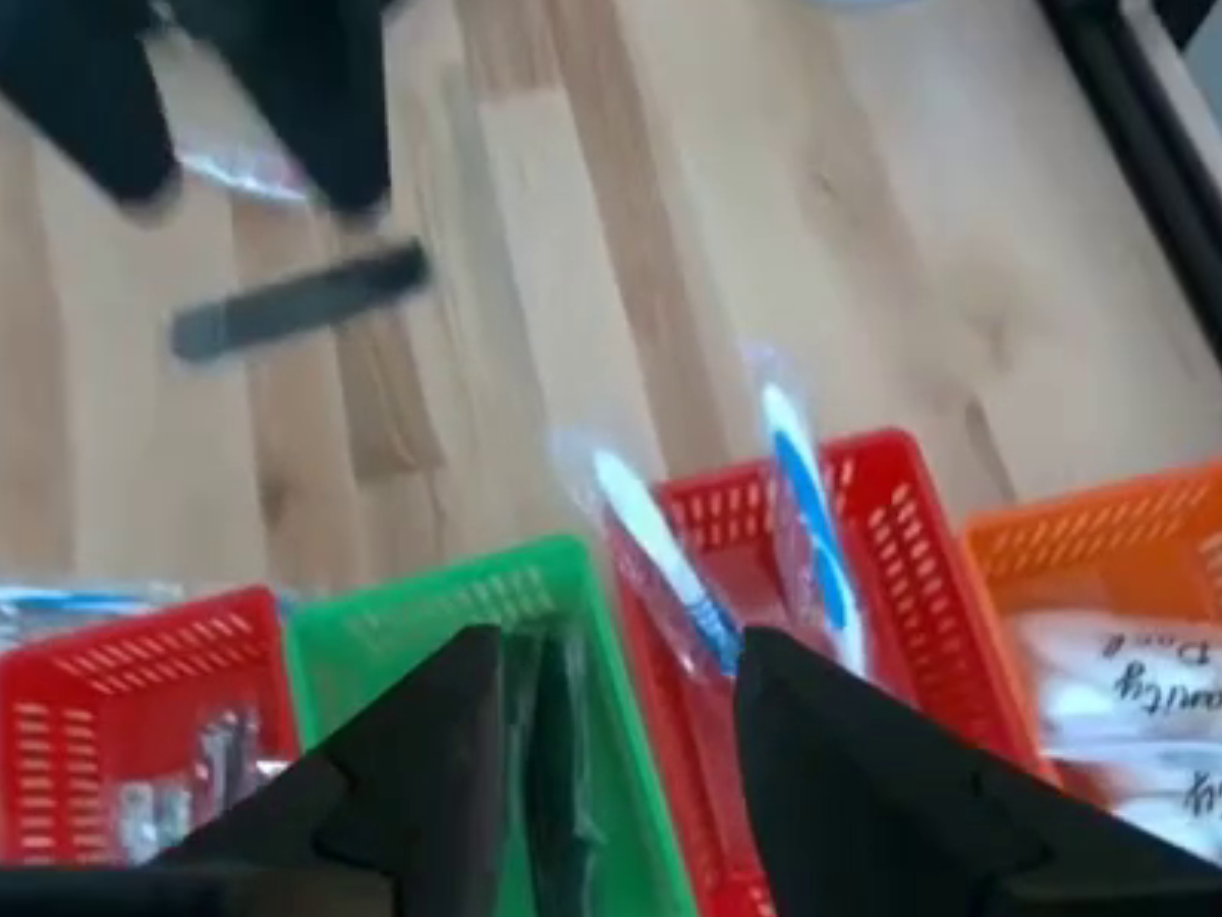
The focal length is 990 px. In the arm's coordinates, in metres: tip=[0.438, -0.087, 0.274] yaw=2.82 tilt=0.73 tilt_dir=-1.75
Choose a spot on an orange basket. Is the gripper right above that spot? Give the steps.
Orange basket: at (1165, 661)
Where the gripper would land: (646, 803)
Gap right in the picture ≈ 0.164 m
Gap up in the picture ≈ 0.041 m
Picture right, in the arm's axes = (cos(yaw), sin(yaw)) = (cos(2.82), sin(2.82)) = (-0.949, 0.316)
Picture up, in the arm's axes = (-sin(yaw), cos(yaw)) = (-0.316, -0.949)
Move = gap right × picture right + gap up × picture up = 0.164 × (-0.949, 0.316) + 0.041 × (-0.316, -0.949) = (-0.169, 0.013) m
New position = tip + move = (0.438, -0.087) + (-0.169, 0.013) = (0.269, -0.074) m
Distance to move = √((-0.169)² + 0.013²) = 0.169 m
Lined up (within 0.02 m)? 0.169 ≥ 0.02, so no
